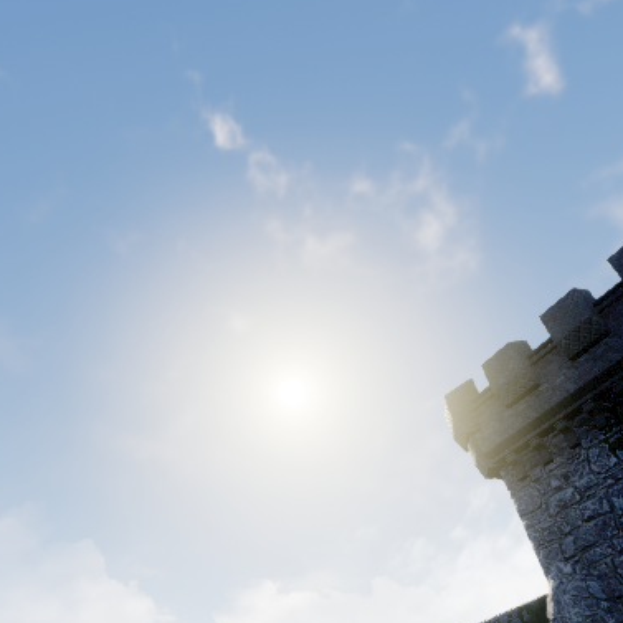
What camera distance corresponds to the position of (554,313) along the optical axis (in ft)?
56.1

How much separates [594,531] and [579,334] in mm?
5728

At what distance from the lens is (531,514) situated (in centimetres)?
1621

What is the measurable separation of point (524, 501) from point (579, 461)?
2.19 metres

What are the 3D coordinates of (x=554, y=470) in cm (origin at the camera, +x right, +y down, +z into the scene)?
(754, 508, 1616)

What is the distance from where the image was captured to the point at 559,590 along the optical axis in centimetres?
1428

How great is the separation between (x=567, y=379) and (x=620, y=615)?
667cm

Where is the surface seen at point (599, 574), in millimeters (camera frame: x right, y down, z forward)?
(7915, 7345, 13943)

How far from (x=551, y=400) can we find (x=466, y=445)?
368 cm

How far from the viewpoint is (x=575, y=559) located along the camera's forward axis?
574 inches

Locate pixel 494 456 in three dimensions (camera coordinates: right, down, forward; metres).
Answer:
(6.23, 5.12, 17.69)

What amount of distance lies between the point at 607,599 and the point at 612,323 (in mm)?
7733

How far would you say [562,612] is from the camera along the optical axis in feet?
45.3

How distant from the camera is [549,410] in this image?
1651 centimetres

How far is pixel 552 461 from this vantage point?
16.3 meters

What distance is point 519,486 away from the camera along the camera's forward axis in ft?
55.5

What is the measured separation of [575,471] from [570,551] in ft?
7.58

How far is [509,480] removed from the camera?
17304 mm
